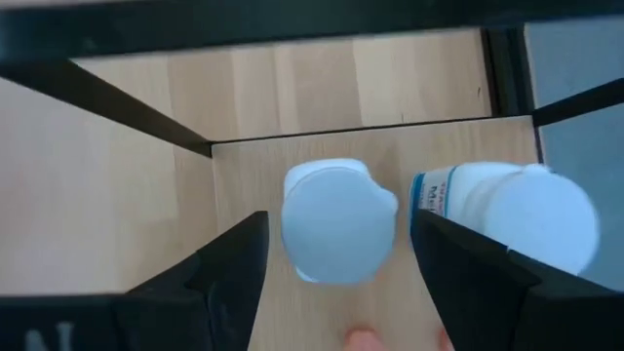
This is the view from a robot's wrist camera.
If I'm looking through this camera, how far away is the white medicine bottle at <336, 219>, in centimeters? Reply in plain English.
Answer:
The white medicine bottle at <336, 219> has a depth from the camera of 10.5 centimeters.
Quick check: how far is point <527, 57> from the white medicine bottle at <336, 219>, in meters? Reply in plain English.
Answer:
The segment joining point <527, 57> and the white medicine bottle at <336, 219> has a length of 0.212 meters.
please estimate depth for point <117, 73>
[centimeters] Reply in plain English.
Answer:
The depth of point <117, 73> is 23.8 centimeters.
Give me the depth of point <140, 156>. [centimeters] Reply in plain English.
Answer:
In this image, the depth of point <140, 156> is roughly 23.4 centimeters.
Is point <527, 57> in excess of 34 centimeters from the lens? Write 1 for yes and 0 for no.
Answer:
0
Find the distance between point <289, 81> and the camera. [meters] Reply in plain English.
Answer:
From the lens, point <289, 81> is about 0.239 meters away.
